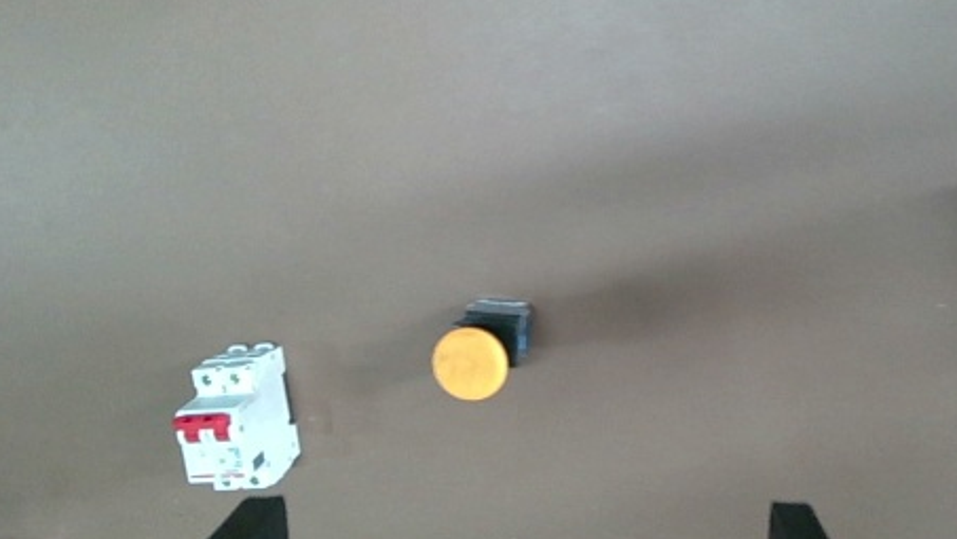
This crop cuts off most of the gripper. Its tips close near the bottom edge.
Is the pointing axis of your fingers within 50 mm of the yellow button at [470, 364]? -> no
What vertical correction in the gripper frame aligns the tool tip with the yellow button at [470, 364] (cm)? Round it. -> 4 down
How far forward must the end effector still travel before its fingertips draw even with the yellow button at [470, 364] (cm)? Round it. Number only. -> 26
